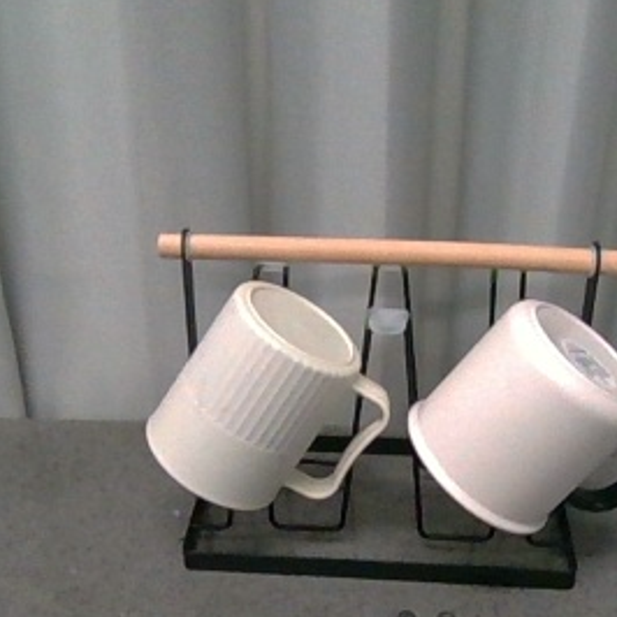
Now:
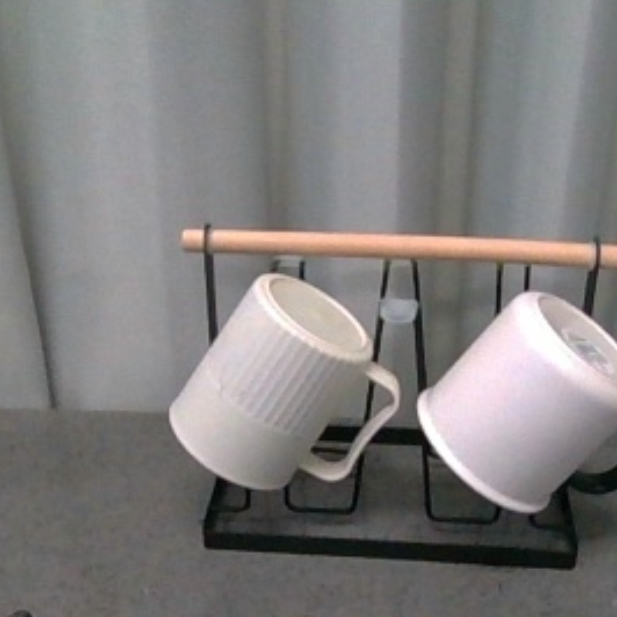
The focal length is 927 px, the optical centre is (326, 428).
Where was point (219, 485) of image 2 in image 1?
[199, 504]
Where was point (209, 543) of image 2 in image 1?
[190, 564]
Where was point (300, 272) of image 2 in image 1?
[284, 278]
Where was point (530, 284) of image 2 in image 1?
[526, 288]
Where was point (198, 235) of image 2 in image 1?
[175, 241]
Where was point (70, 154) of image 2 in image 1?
[41, 153]
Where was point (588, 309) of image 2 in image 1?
[587, 316]
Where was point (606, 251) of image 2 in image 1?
[606, 257]
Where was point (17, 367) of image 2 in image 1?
out of view
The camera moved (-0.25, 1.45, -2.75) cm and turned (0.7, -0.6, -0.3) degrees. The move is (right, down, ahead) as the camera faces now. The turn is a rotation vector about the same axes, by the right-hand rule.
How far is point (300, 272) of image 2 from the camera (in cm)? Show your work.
Same point in image 1: (284, 278)
Lens distortion: small
Corrected for the turn = (284, 278) rotated by (-0.7, 0.6, 0.3) degrees = (295, 289)
Disparity in y = 289 - 272 = 17 px
Pixels from centre = 289 - 428 = -139 px
Depth = (focal length * move down - pixels from centre * move ahead) / disparity = (927 * 1.45 - (-139) * (-2.75)) / 17 = (1344.15 - 382.25) / 17 = 961.9 / 17 = 56.6 cm
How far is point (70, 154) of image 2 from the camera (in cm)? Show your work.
Same point in image 1: (41, 153)
Lens distortion: small
Corrected for the turn = (41, 153) rotated by (-0.7, 0.6, 0.3) degrees = (54, 165)
Disparity in x = 54 - 70 = -16 px
Pixels from centre = 54 - 326 = -272 px
Depth = (focal length * move right - pixels from centre * move ahead) / disparity = (927 * (-0.25) - (-272) * (-2.75)) / (-16) = (-231.75 - 748) / (-16) = -979.75 / (-16) = 61.2 cm
